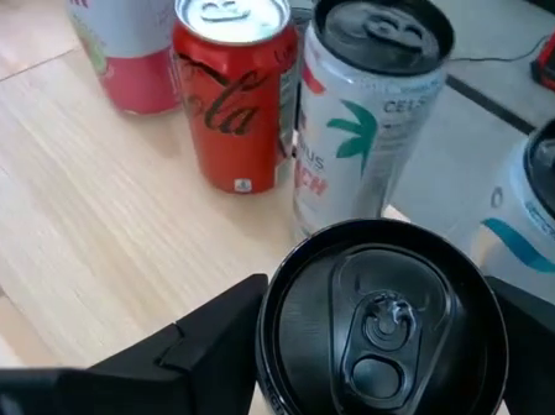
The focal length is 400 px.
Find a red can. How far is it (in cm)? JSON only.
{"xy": [233, 99], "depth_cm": 20.5}
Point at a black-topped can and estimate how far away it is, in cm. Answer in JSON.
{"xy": [381, 321], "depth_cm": 8.5}
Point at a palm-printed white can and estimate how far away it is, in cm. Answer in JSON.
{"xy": [362, 124], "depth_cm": 15.6}
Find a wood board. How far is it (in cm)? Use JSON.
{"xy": [47, 185], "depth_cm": 27.0}
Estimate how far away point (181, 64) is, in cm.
19.9
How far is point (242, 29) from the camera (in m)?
0.189
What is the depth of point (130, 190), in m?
0.276
